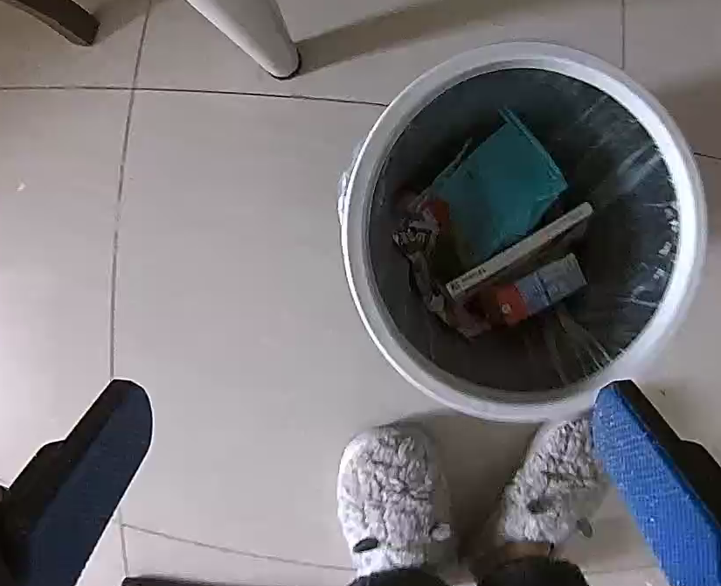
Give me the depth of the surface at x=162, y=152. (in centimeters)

58.1 cm

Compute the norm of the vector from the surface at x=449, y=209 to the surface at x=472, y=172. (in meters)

0.044 m

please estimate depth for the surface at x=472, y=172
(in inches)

17.9 in

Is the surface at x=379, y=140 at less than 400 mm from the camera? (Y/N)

Y

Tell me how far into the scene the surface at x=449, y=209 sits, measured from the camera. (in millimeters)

486 mm

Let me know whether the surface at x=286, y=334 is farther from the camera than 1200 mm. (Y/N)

N

